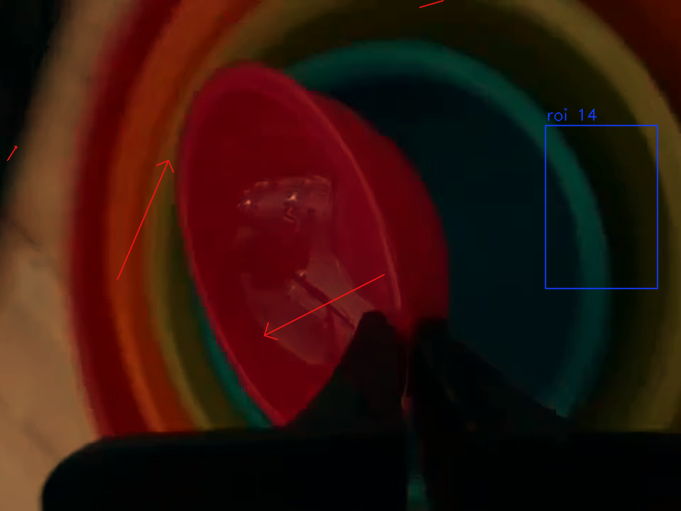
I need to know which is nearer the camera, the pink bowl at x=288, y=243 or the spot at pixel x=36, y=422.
the pink bowl at x=288, y=243
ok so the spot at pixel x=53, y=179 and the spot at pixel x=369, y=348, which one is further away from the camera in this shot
the spot at pixel x=53, y=179
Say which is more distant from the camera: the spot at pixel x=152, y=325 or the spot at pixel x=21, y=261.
the spot at pixel x=21, y=261
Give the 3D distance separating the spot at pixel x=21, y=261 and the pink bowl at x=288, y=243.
about 35.0 cm
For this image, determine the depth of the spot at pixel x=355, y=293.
about 14.7 cm
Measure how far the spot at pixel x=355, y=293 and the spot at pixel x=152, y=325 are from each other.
about 8.0 cm
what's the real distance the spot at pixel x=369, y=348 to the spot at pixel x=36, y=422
about 42.5 cm
